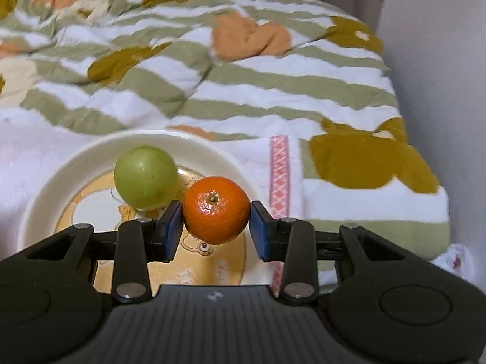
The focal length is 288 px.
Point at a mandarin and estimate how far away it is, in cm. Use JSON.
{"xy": [215, 209], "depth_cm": 12.8}
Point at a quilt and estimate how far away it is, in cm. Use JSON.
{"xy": [210, 72], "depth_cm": 68.1}
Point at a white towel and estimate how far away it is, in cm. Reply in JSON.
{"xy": [6, 148], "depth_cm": 28.6}
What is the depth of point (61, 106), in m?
0.606
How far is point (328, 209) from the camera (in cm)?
36.9
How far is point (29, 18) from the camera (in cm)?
80.5
